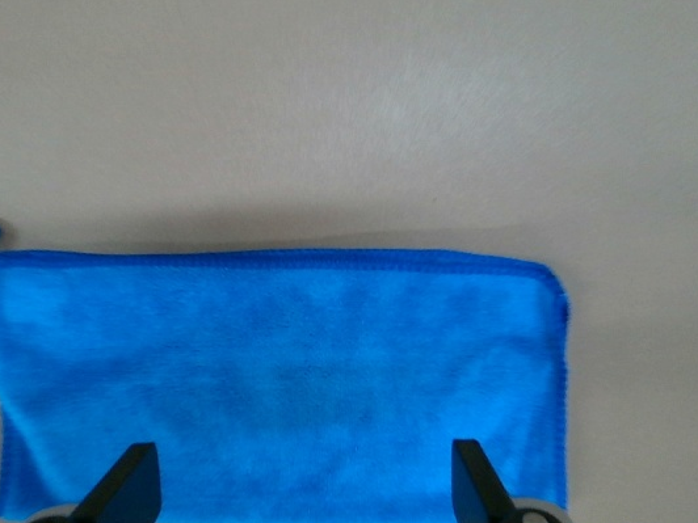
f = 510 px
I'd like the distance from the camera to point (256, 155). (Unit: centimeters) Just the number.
25.6
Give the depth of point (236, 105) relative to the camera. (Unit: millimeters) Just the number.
251
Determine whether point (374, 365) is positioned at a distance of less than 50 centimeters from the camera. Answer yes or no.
yes
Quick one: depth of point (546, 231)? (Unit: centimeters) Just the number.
26.3
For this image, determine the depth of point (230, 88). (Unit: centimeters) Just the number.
25.0
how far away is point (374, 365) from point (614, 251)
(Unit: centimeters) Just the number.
13.8
